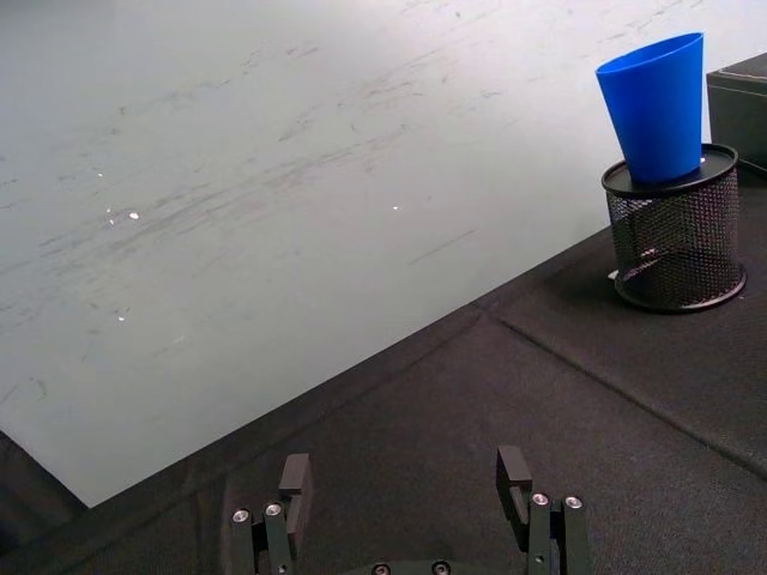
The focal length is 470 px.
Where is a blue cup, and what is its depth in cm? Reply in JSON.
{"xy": [658, 107], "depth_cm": 29.9}
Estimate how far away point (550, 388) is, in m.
0.329
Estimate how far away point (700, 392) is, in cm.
28.0
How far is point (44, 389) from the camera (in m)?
0.639
